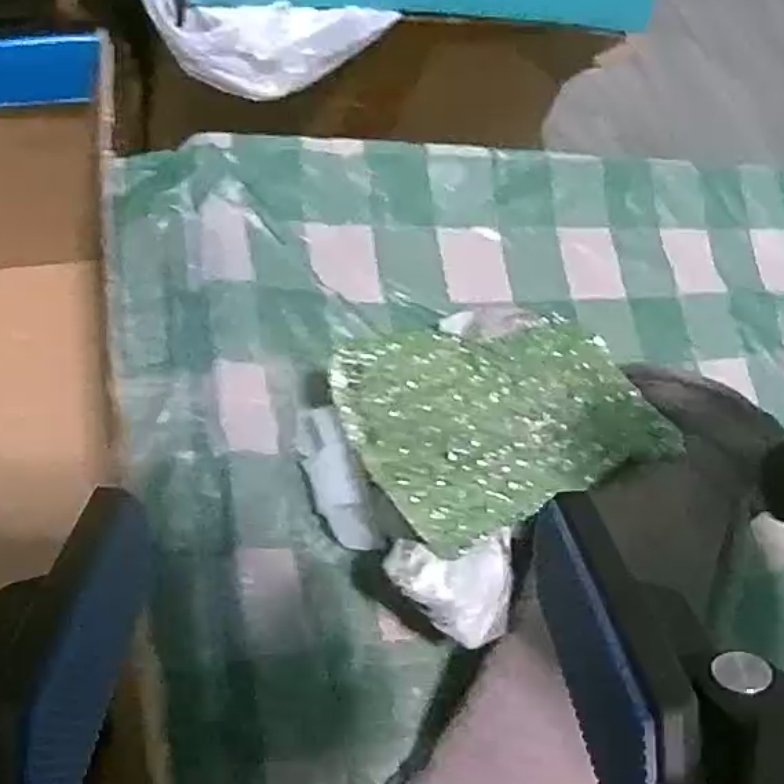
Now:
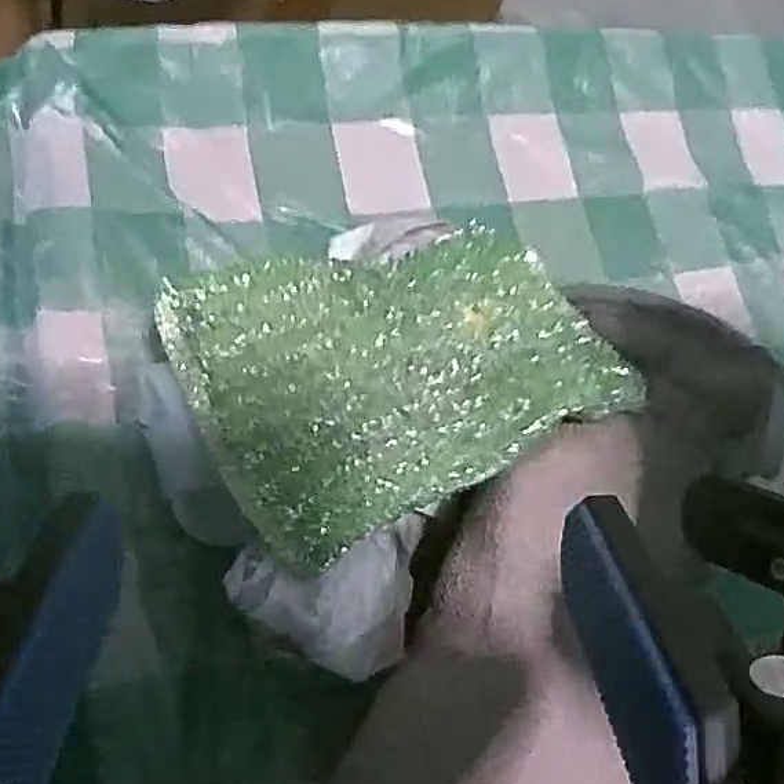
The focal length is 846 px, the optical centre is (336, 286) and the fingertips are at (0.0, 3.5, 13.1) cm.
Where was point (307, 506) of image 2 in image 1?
[449, 511]
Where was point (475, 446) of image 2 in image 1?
[563, 475]
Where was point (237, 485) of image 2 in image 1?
[394, 495]
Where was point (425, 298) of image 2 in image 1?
[524, 368]
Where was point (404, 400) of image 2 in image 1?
[513, 439]
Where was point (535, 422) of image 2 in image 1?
[606, 460]
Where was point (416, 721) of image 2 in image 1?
[514, 684]
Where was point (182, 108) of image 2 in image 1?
[320, 207]
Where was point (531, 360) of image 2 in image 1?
[601, 416]
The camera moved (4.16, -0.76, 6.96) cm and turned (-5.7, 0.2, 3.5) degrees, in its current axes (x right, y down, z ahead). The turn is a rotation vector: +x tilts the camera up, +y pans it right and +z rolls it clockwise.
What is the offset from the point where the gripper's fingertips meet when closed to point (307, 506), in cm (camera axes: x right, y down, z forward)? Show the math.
In image 1: (449, 511)
Lens distortion: small
With the camera's turn undone = (449, 511) rotated by (5.7, -0.2, -3.5) degrees = (454, 416)
Disparity in x = 454 - 307 = 147 px
Pixels from centre = 454 - 336 = 118 px
Depth = (focal length * move right - pixels from centre * move ahead) / disparity = (846 * 4.16 - 118 * 6.96) / 147 = (3519.36 - 821.28) / 147 = 2698.08 / 147 = 18.4 cm
Right of the camera = (x - centre x) * depth / focal length = (307 - 336) * 18.4 / 846 = -0.6 cm
Down from the camera = (y - centre y) * depth / focal length = (506 - 286) * 18.4 / 846 = 4.8 cm
Offset = (right, down, depth) - fingertips = (-0.6, 4.8, 18.4) - (0.0, 3.5, 13.1) = (-0.6, 1.3, 5.3) cm
Between the fingers? no
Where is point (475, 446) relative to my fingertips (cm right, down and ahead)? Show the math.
In image 1: (563, 475)
Lens distortion: too large to triangulate
Depth ~ 19.0 cm
Right of the camera = (x - centre x) * depth / focal length = (475 - 336) * 19.0 / 846 = 3.1 cm
Down from the camera = (y - centre y) * depth / focal length = (446 - 286) * 19.0 / 846 = 3.6 cm
Offset = (right, down, depth) - fingertips = (3.1, 3.6, 19.0) - (0.0, 3.5, 13.1) = (3.1, 0.1, 5.9) cm
Between the fingers? no
